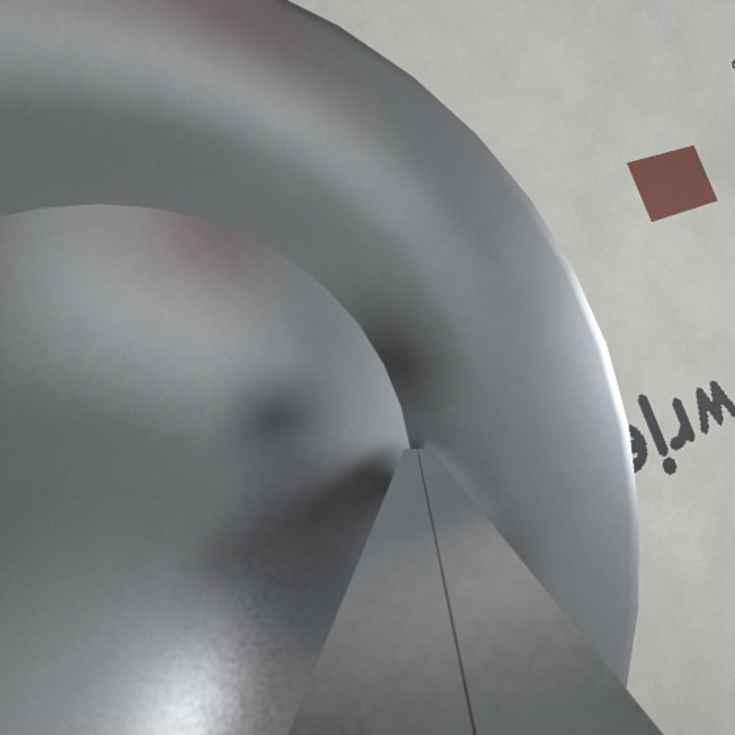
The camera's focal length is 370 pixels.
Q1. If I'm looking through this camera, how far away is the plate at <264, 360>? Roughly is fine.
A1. Maybe 0.09 metres.

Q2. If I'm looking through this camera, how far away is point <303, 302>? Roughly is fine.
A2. Maybe 0.10 metres.

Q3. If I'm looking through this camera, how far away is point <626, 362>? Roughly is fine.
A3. Maybe 0.12 metres.

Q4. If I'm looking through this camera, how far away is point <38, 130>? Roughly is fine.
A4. Maybe 0.08 metres.

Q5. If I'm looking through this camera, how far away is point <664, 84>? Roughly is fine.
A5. Maybe 0.14 metres.

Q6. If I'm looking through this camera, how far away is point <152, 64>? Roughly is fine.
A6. Maybe 0.09 metres.

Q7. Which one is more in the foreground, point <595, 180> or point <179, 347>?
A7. Should be point <179, 347>.

